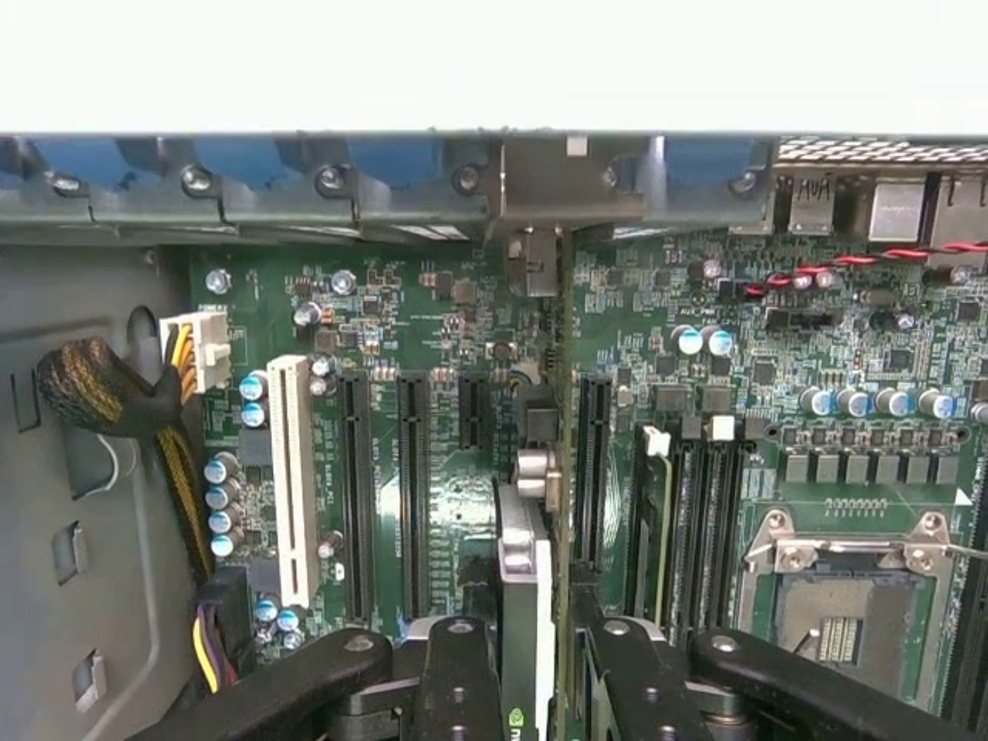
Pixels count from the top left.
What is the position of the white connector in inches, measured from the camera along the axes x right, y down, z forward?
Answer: (-2.7, 1.1, 8.0)
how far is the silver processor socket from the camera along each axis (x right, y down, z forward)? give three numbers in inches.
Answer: (5.2, 3.1, 8.7)
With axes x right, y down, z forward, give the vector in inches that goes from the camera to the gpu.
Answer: (0.3, 1.5, 5.1)
